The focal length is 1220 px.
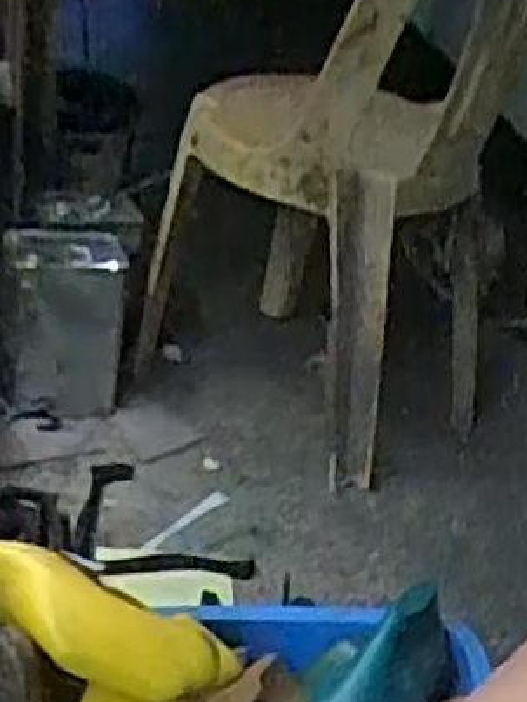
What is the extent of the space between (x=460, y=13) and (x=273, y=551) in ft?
2.315

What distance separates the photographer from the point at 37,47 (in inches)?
71.68

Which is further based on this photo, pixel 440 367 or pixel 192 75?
pixel 192 75

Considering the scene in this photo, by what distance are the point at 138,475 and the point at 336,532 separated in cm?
29.1

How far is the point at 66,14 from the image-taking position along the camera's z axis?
75.18 inches

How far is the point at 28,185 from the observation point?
2011mm

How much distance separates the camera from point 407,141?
1.598 metres

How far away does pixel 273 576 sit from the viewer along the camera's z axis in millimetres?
1572

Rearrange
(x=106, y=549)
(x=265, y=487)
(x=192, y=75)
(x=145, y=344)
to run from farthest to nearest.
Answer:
1. (x=192, y=75)
2. (x=145, y=344)
3. (x=265, y=487)
4. (x=106, y=549)

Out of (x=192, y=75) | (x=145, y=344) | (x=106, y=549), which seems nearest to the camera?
(x=106, y=549)

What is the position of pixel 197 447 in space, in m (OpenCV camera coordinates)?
(-0.097, 0.143, 1.801)

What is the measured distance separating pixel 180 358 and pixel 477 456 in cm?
50.1

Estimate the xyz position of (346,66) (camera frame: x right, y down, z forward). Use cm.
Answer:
(9.5, -31.3, 141.5)

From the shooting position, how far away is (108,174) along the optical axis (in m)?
2.258

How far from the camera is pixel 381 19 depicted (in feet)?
4.579

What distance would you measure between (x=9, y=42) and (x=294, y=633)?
1.050 meters

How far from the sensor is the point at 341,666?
0.998 meters

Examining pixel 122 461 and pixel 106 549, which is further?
pixel 122 461

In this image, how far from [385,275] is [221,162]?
278 millimetres

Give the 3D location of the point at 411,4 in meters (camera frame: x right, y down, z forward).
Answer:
(0.167, -0.384, 1.428)

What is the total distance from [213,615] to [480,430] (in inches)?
35.89

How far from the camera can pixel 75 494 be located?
1640mm

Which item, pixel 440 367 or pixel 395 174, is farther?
pixel 440 367
